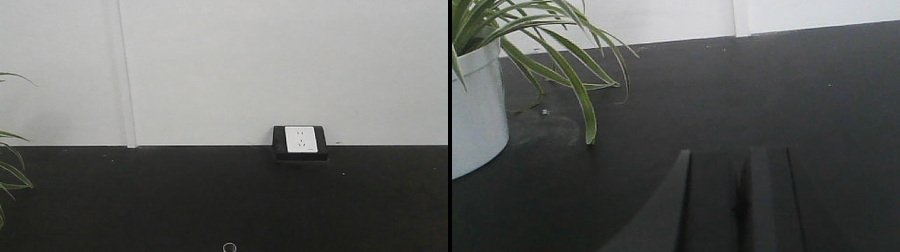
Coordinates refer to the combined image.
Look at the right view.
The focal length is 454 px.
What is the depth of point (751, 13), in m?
0.864
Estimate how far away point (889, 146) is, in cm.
47.0
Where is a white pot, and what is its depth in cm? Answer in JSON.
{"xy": [475, 120], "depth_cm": 47.4}
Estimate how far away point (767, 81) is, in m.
0.653
